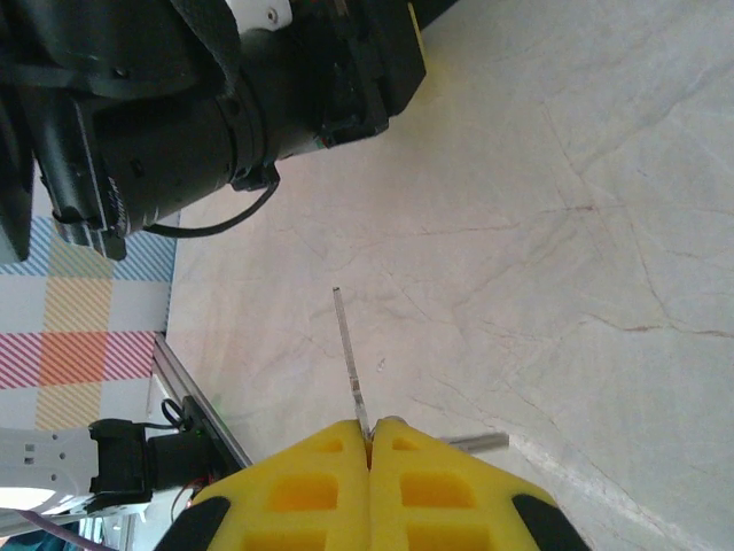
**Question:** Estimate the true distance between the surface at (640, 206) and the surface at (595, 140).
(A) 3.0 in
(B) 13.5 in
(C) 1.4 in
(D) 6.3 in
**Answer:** (C)

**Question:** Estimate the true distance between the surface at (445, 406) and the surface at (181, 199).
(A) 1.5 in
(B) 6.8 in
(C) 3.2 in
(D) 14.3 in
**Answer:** (B)

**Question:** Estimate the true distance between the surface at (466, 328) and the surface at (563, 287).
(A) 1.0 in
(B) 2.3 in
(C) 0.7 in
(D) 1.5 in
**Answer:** (B)

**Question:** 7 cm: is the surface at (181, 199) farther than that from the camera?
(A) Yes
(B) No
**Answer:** (A)

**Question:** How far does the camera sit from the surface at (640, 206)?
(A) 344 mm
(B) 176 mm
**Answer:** (B)

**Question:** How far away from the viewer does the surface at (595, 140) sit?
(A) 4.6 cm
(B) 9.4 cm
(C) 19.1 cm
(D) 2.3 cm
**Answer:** (C)

